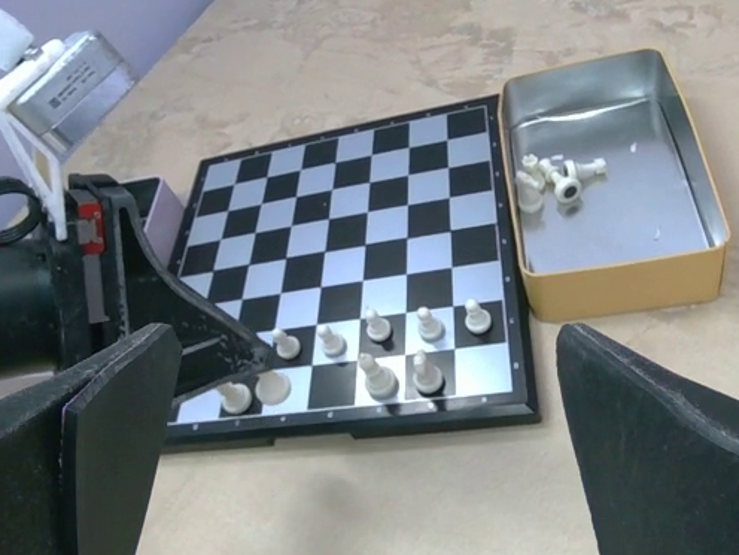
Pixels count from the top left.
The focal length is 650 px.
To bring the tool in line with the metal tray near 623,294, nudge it right.
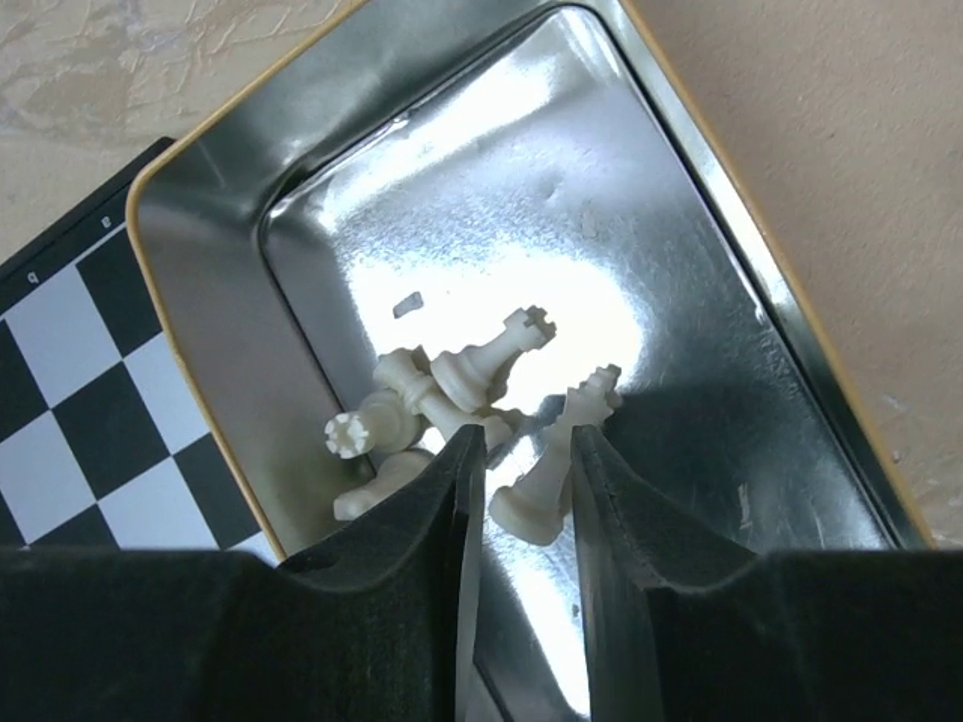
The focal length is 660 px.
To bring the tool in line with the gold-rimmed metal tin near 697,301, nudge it right.
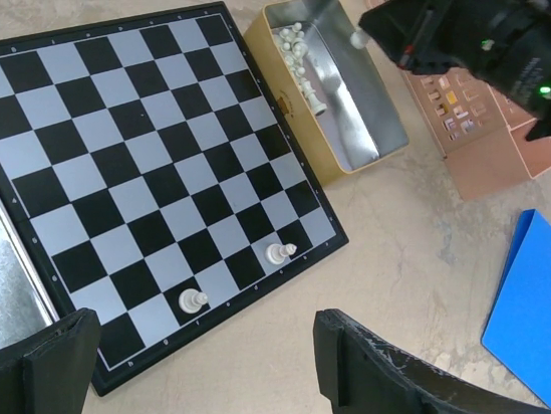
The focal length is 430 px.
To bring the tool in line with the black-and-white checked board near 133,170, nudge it left.
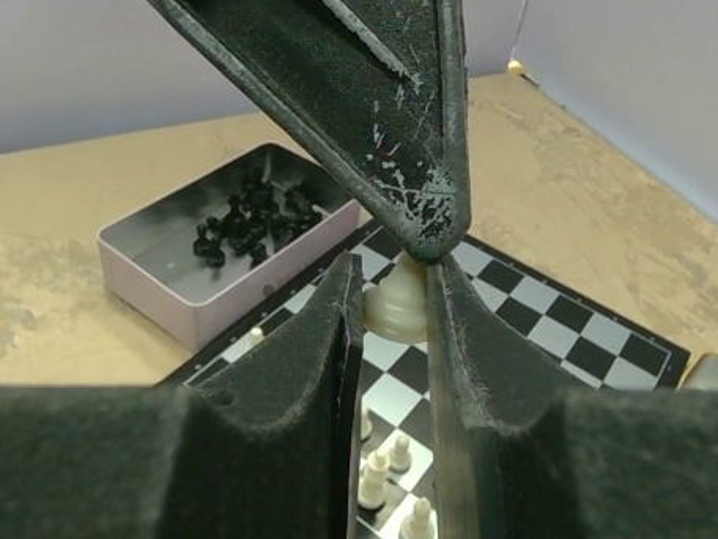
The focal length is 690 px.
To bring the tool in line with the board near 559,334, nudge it right.
